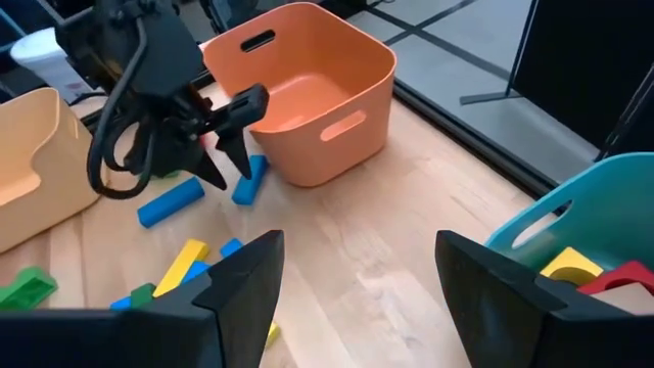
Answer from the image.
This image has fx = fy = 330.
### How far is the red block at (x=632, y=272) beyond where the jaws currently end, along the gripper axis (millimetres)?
Approx. 127 millimetres

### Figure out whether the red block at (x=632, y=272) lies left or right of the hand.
Right

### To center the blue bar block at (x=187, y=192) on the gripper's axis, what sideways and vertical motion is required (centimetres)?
Left: 20.6 centimetres and down: 11.3 centimetres

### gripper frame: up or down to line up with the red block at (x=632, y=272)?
Down

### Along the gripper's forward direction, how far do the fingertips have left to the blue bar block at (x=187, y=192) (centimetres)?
Approx. 32.3 centimetres

